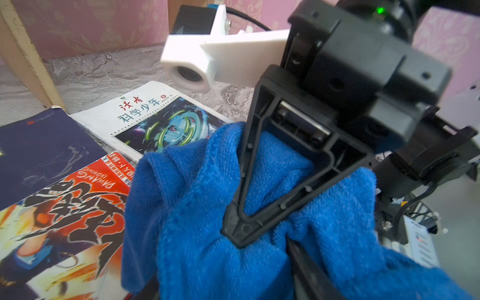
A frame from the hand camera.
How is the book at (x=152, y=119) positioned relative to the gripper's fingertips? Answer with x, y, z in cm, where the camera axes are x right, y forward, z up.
-16.5, 23.0, 10.1
